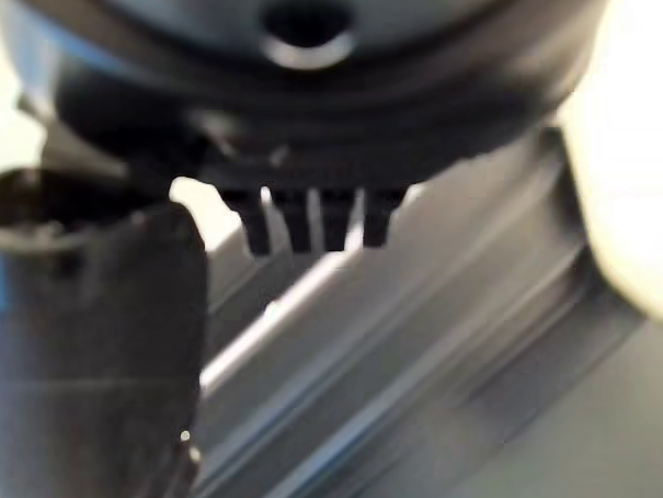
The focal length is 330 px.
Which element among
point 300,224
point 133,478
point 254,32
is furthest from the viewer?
point 300,224

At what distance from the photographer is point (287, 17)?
0.045 metres

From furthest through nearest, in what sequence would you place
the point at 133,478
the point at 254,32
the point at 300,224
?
the point at 300,224
the point at 133,478
the point at 254,32

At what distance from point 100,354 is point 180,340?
0.058 feet

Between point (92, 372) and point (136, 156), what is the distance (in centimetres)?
4.1

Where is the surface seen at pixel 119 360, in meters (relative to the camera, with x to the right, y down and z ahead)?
(-0.042, 0.022, 0.064)

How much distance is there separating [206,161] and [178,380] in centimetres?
5.2

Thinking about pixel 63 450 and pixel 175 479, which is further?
pixel 175 479

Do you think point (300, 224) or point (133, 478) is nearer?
point (133, 478)

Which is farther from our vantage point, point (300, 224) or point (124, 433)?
point (300, 224)

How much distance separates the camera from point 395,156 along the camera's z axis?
6.6 centimetres

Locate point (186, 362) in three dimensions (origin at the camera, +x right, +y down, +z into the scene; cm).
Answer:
(-3.6, 2.8, 8.0)

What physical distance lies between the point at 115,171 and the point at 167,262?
0.019 m

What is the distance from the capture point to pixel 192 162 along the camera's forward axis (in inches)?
2.56

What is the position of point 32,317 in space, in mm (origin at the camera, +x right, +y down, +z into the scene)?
(-49, 11, 53)

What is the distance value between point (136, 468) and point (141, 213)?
5.6 centimetres

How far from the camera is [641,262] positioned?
1.223 feet

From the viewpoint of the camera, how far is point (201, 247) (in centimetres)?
7.7

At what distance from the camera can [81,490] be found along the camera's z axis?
0.198ft

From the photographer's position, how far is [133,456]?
0.069 metres

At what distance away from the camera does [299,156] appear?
0.066 m

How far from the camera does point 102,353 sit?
0.199 ft

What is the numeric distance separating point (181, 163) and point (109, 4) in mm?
26
